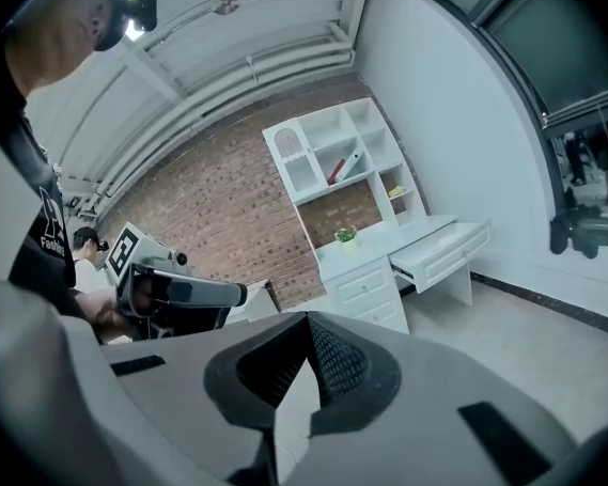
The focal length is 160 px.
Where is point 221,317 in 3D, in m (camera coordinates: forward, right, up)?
(0.175, -0.099, -0.091)

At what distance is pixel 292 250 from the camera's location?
153.1 cm

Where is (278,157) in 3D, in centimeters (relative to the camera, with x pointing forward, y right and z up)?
(113.3, -20.0, 65.2)

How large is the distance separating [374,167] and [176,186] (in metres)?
2.037

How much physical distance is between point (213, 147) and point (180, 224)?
91.6 cm

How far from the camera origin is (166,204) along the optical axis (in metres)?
1.527

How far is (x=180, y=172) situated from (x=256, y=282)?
4.963ft

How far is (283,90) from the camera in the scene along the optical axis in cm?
134.9

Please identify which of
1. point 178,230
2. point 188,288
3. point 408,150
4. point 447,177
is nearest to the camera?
point 188,288

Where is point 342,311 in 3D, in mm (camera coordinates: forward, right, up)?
(890, 221, -401)

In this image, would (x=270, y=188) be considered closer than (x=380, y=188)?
No

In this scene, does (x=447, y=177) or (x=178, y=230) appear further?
(x=178, y=230)

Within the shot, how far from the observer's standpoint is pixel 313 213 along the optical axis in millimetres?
1485

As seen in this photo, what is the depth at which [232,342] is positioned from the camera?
0.224 ft

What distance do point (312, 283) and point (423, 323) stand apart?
1.042 m

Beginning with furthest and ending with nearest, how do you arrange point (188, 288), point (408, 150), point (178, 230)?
point (178, 230)
point (408, 150)
point (188, 288)

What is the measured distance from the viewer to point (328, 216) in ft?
4.868

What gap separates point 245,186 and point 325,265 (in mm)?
1076

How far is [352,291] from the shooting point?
874mm

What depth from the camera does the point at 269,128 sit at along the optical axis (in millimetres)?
1104

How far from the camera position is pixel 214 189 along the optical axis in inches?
58.75

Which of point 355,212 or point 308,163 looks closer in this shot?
point 308,163

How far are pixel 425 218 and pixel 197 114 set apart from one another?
90.60 inches
